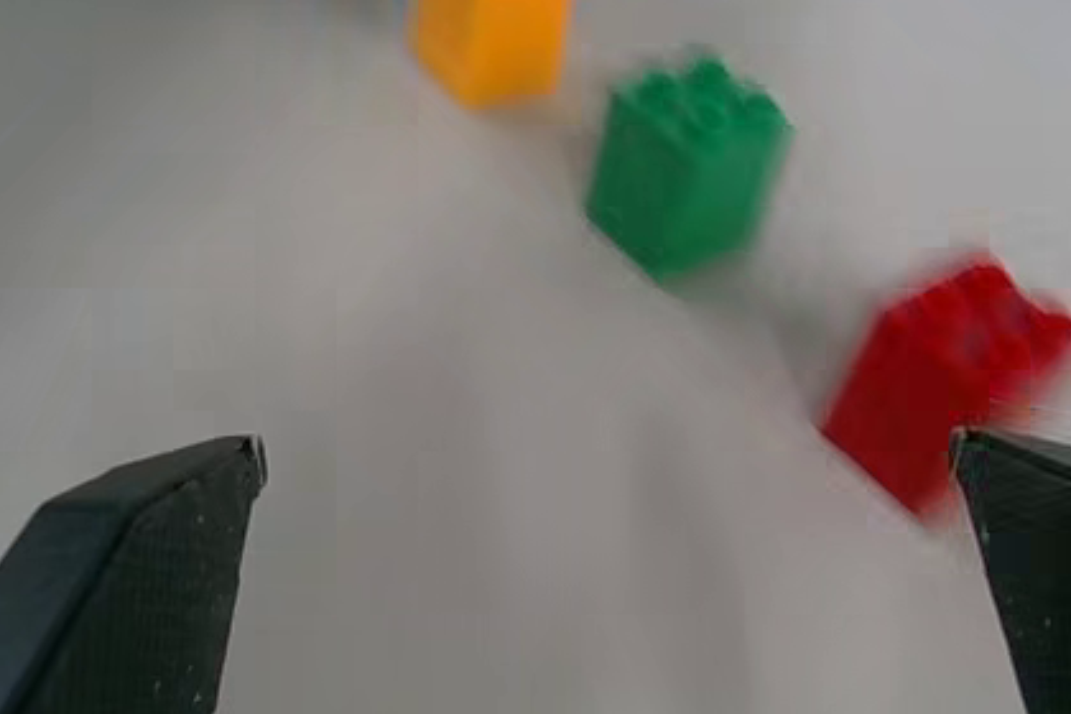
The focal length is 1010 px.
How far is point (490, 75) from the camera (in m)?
0.282
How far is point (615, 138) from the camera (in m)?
0.243
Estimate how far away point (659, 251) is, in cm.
24.7
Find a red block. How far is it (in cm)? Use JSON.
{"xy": [965, 353], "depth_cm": 19.4}
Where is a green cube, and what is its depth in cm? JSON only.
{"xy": [697, 136], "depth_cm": 22.8}
